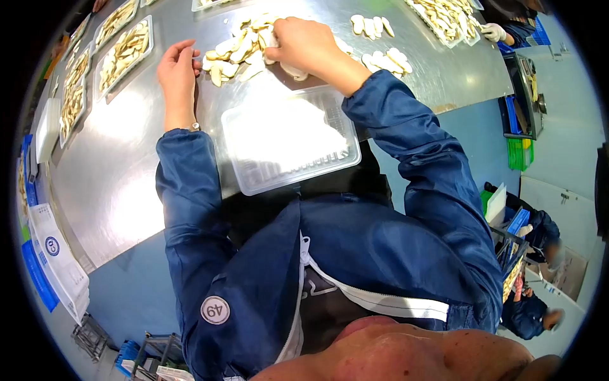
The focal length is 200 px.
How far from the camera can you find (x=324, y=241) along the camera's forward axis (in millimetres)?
194

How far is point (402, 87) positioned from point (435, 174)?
0.13 metres

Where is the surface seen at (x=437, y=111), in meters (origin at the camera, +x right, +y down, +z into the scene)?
(0.289, -0.191, 0.368)

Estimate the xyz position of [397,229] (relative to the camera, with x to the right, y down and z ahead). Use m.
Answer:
(0.082, 0.038, 0.182)

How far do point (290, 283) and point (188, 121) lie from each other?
271 millimetres

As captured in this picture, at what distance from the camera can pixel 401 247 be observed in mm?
171

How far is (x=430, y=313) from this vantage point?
0.355ft

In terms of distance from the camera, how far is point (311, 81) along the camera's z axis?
314 mm

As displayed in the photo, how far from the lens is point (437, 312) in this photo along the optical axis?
0.11 m

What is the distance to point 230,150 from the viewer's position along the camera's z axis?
11.65 inches

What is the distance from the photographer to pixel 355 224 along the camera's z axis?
199mm

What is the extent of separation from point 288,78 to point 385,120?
0.19 metres

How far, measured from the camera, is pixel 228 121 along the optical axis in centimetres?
28.2

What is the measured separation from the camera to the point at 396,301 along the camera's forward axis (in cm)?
11.8

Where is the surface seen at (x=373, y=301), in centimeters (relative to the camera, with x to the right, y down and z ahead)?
(4.3, 8.2, 12.4)
